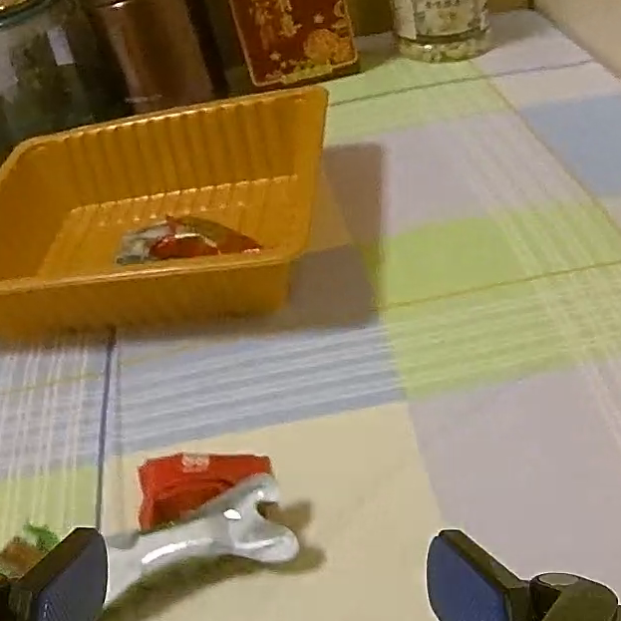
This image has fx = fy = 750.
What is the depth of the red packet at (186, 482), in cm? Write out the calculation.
Physical span: about 6.7 cm
Edge pixels: (142, 496), (267, 458)
Span in pixels = sqrt((267 - 142)^2 + (496 - 458)^2) = 131 px
Distance = focal length * physical span / span in pixels = 750 * 6.7 / 131 = 38.4 cm
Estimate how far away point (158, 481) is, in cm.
37.4
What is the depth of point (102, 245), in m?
0.579
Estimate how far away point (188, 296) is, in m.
0.461
